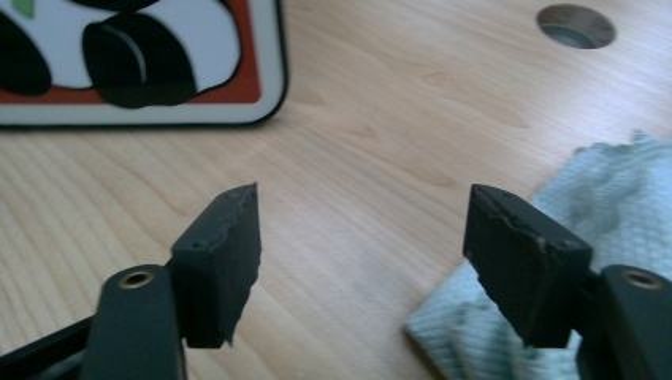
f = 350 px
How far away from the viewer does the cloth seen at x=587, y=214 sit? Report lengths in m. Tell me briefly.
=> The cloth seen at x=587, y=214 is at a depth of 0.129 m.
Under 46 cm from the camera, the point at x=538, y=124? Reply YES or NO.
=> YES
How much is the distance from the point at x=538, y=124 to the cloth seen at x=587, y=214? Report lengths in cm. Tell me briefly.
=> As the crow flies, the point at x=538, y=124 to the cloth seen at x=587, y=214 is 7.4 cm.
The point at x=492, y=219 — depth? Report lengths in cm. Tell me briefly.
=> The camera is separated from the point at x=492, y=219 by 8.0 cm.
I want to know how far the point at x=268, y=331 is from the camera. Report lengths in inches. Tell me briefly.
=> The depth of the point at x=268, y=331 is 5.3 in.
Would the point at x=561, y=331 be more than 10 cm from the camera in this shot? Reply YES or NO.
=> NO
